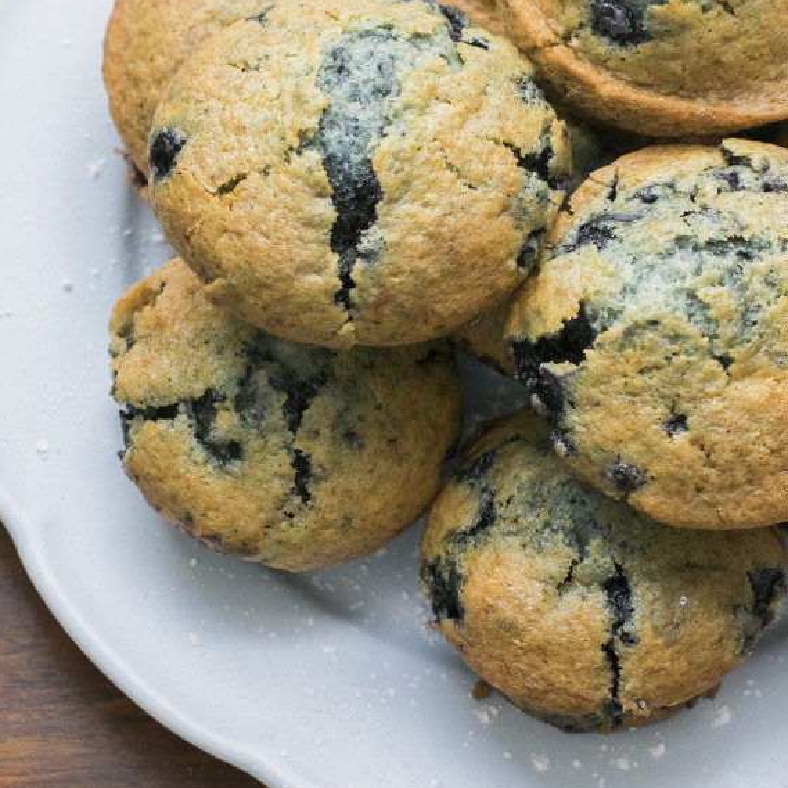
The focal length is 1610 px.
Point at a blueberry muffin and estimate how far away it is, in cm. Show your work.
Pixel: (357, 169)
Opposite edges: (150, 165), (569, 169)
Size in the image = √((569 − 150)² + (169 − 165)²) = 419 px
Real size ≈ 7.5 cm
Distance = focal length × real size ÷ size in the image = 1610 × 7.5 ÷ 419 = 28.8 cm
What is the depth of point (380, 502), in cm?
33.1
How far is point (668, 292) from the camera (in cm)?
28.3
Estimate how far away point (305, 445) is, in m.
0.323
